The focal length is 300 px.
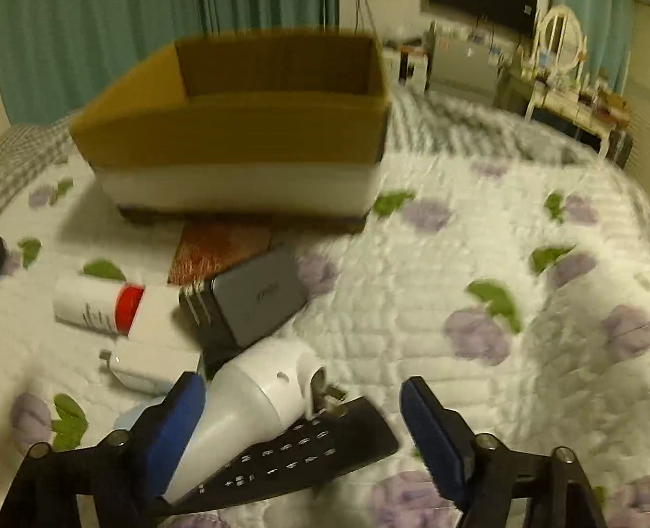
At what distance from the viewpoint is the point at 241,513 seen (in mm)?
106

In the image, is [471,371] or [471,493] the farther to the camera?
[471,371]

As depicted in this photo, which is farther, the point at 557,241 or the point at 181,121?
the point at 557,241

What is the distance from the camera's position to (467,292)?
190 millimetres

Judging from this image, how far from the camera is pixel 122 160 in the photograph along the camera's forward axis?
17.0 cm

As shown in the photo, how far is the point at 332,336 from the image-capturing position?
17.5cm

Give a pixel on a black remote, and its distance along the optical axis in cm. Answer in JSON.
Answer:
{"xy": [299, 463], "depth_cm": 11.5}

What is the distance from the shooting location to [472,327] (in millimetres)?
173

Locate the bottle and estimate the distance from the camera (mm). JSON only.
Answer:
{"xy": [99, 302], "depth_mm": 160}

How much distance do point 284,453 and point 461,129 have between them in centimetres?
39.0

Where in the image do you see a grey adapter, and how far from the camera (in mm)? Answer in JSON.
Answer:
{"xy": [254, 300], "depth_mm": 162}

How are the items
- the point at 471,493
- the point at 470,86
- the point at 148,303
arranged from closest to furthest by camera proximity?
the point at 471,493
the point at 148,303
the point at 470,86

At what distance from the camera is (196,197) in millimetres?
201

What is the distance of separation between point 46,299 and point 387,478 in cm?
28.4

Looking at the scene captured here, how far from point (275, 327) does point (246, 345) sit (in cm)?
2.4

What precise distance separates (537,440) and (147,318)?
244 millimetres

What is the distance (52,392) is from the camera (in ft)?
0.419

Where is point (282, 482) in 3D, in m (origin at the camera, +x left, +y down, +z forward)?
(0.017, 0.095, 0.108)

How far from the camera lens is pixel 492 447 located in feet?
0.209

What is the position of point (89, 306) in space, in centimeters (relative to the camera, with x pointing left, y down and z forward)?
(15.8, 2.4, 15.8)
